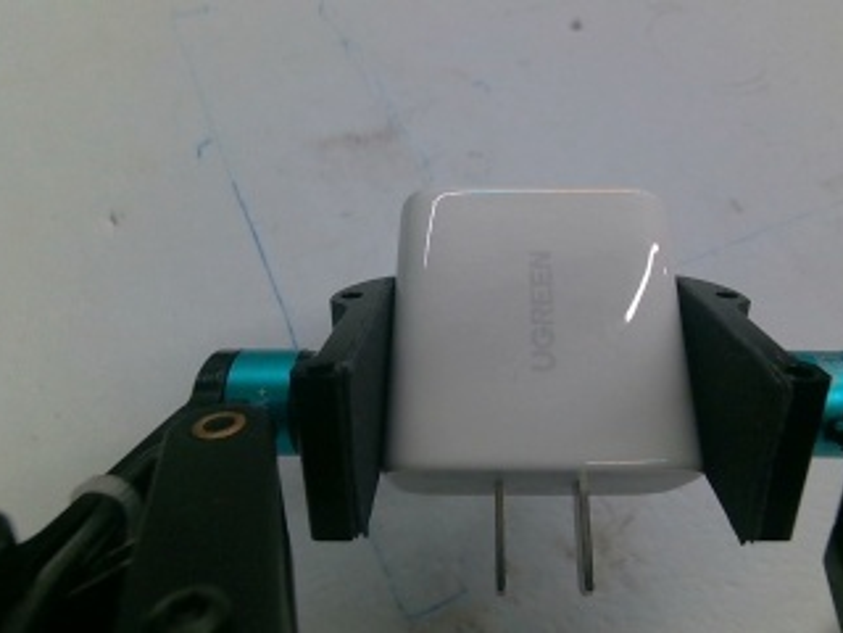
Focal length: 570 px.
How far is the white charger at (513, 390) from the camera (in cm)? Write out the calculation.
Real span ≈ 4.8 cm
Edges: (391, 390), (688, 390)
Apparent span = 688 - 391 = 297 px
Distance = focal length · real span / apparent span = 570 · 4.8 / 297 = 9.2 cm
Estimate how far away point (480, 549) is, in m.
0.122
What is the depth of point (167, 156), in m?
0.172
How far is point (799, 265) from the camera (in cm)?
17.8
